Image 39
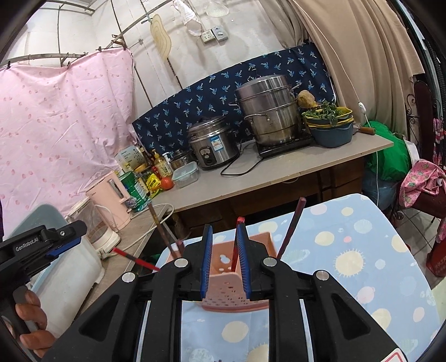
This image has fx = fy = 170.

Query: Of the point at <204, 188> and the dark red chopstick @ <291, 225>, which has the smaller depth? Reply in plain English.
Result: The dark red chopstick @ <291, 225> is closer to the camera.
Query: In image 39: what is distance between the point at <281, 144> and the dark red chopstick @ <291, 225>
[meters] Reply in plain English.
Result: I get 0.656 m.
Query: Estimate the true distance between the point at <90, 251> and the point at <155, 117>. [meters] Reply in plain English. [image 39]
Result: roughly 1.022 m
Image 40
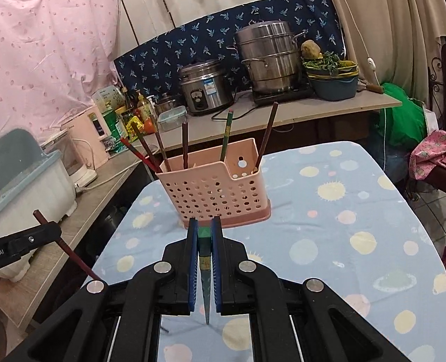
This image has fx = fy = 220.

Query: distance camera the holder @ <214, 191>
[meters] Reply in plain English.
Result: About 0.387 m from the camera.
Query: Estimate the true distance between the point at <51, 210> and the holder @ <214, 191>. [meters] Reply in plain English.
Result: About 0.446 m.
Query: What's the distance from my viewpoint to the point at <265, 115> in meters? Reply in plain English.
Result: Roughly 0.834 m.
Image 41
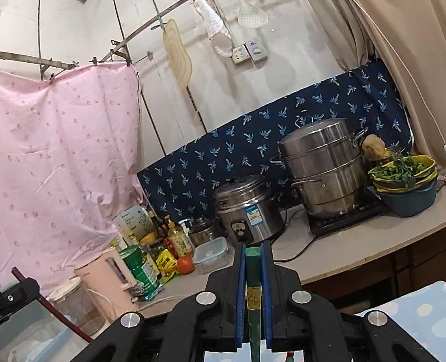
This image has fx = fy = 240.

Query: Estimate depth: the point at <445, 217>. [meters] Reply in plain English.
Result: Roughly 0.488 m from the viewpoint.
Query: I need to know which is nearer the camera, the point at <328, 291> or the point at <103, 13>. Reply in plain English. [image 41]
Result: The point at <328, 291>, I think.
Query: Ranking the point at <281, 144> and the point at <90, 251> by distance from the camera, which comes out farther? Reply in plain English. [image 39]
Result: That would be the point at <281, 144>.
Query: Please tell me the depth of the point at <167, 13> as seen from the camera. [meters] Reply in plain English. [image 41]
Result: About 1.066 m from the camera.
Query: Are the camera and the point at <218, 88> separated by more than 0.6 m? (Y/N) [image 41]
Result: Y
